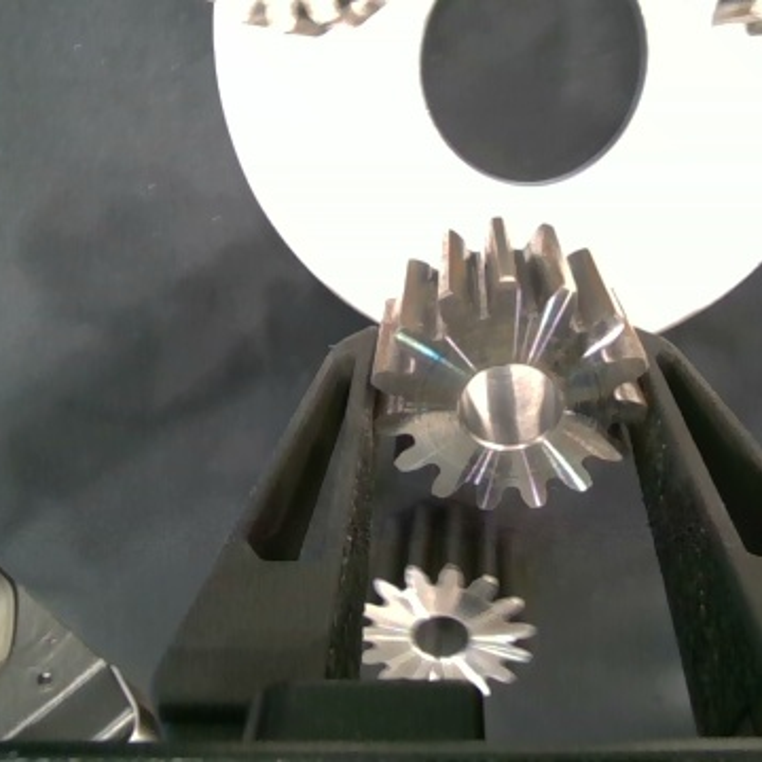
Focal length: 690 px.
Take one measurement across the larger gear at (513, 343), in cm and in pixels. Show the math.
Actual size ≈ 4.3 cm
Edge pixels: (493, 506), (525, 247)
Apparent size = √((525 − 493)² + (506 − 247)²) = 261 px
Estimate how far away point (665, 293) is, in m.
0.164
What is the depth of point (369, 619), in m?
0.186
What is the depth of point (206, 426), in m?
0.197
